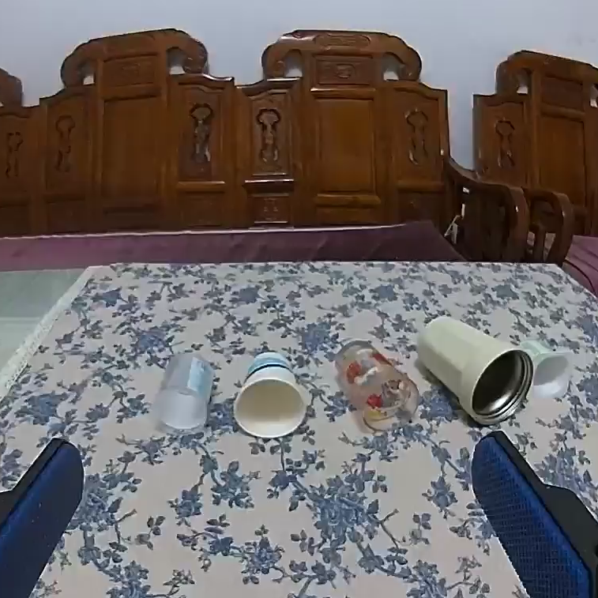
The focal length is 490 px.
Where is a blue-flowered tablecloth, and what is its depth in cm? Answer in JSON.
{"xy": [280, 556], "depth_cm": 35.3}
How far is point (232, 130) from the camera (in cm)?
150.0
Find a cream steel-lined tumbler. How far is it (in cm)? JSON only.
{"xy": [474, 370], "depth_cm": 47.1}
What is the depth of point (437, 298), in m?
0.79
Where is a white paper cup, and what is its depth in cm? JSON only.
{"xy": [268, 402], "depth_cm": 47.9}
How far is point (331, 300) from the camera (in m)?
0.79
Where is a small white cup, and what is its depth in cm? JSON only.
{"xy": [549, 368], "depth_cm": 52.1}
